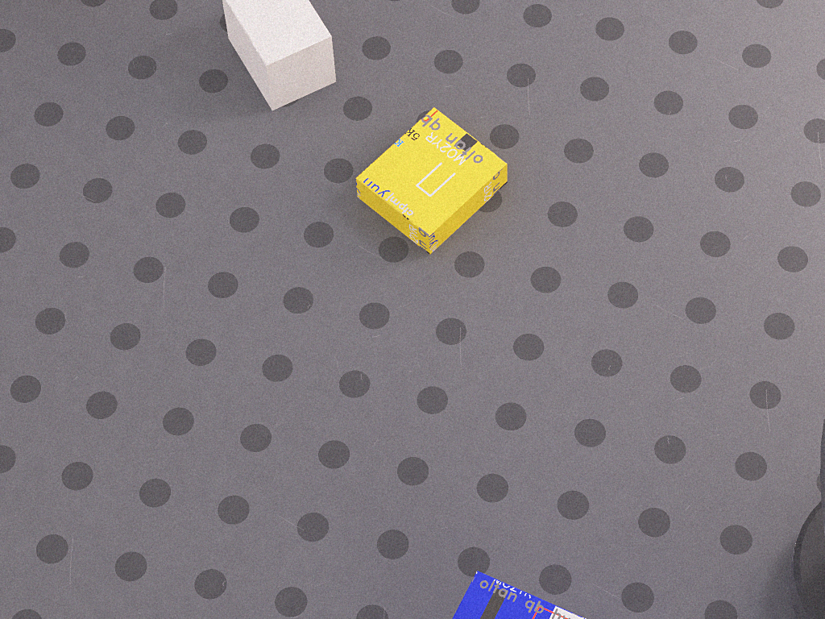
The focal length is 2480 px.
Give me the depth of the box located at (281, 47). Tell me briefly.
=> 6.0 feet or so.
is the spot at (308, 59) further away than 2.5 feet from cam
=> Yes
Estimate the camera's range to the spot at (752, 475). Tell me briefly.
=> That's 5.6 feet.
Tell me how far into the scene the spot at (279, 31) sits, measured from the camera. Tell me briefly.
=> Estimated at 6.0 feet.
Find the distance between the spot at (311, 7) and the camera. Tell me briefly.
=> 6.1 feet.
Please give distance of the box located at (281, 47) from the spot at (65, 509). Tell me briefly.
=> approx 1.2 feet
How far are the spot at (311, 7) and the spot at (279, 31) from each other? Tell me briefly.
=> Roughly 0.1 feet in a straight line.
